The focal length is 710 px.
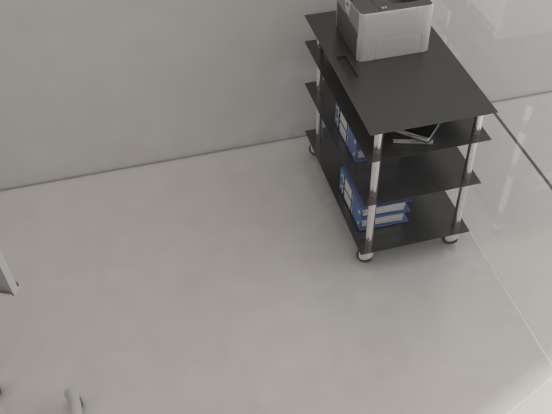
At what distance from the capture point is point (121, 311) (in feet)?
10.9

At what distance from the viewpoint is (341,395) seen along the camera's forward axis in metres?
2.96

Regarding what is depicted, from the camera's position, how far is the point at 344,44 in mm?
3338

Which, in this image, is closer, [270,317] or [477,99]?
[477,99]

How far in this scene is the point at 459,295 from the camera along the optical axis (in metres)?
3.32

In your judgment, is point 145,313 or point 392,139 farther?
point 145,313

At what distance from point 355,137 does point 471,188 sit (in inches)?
31.2

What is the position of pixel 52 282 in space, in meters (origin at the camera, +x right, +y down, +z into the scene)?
(-1.08, 0.37, 3.47)

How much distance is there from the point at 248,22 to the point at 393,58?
82 centimetres

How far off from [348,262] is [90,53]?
163cm

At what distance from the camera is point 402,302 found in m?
3.31

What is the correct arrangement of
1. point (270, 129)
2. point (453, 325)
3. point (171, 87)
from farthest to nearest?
1. point (270, 129)
2. point (171, 87)
3. point (453, 325)

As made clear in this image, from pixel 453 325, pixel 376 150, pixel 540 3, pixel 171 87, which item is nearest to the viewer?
pixel 540 3

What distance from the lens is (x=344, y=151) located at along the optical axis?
3398 mm

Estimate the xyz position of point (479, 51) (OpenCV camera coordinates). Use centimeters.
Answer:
(91, -70, 316)

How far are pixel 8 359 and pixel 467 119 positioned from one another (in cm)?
230

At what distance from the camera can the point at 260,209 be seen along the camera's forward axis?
3.79 metres

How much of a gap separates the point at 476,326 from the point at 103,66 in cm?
221

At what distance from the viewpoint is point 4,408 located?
2988mm

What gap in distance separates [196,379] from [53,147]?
1575 mm

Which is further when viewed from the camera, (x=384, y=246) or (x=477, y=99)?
(x=384, y=246)

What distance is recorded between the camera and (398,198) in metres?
3.16

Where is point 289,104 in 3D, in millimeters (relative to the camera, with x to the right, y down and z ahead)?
(81, -582, 4039)
